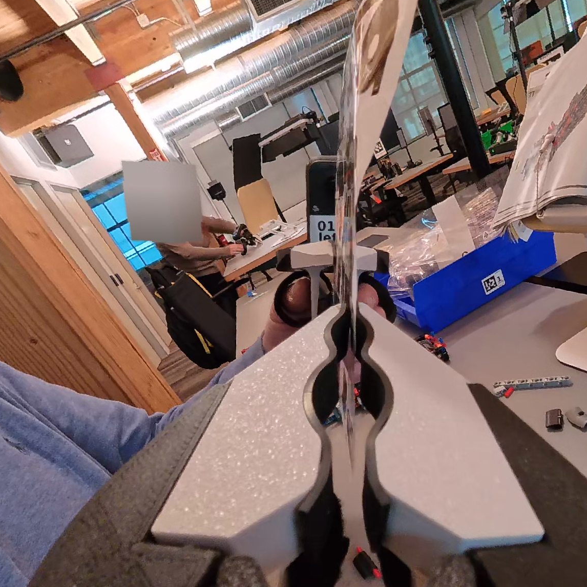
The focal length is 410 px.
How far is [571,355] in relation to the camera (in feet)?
1.483

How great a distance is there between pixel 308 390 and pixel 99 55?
18.684ft

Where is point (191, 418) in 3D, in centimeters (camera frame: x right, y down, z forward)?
(-2.0, 2.6, 8.6)

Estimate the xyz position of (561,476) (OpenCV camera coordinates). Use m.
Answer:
(0.048, 0.033, 0.064)

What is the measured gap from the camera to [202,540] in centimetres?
6.1

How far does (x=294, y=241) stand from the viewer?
2.118 metres

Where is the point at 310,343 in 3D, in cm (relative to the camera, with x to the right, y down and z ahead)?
(0.5, 1.4, 10.8)

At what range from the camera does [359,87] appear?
0.121m

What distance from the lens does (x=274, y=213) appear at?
2.419m

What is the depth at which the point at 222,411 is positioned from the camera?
0.285ft

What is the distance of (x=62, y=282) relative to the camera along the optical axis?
794 millimetres

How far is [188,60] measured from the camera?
4707 mm

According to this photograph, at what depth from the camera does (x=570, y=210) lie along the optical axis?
1.267 feet
